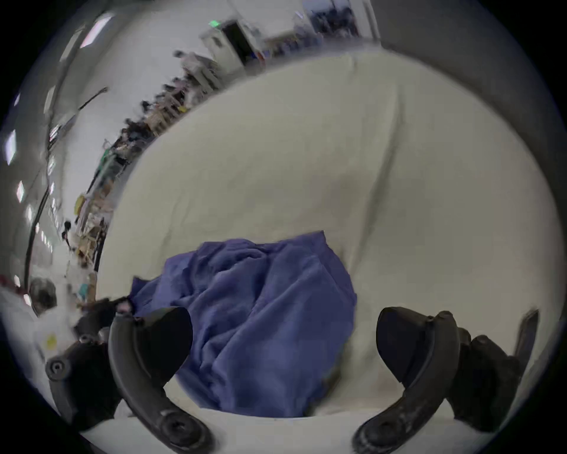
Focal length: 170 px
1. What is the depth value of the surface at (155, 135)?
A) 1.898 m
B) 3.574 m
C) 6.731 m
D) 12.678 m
B
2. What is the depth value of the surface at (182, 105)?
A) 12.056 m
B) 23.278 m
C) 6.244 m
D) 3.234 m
D
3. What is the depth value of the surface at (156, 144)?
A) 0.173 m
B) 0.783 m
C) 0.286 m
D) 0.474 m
B
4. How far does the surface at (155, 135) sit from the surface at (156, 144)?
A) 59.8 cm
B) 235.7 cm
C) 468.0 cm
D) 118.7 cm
C
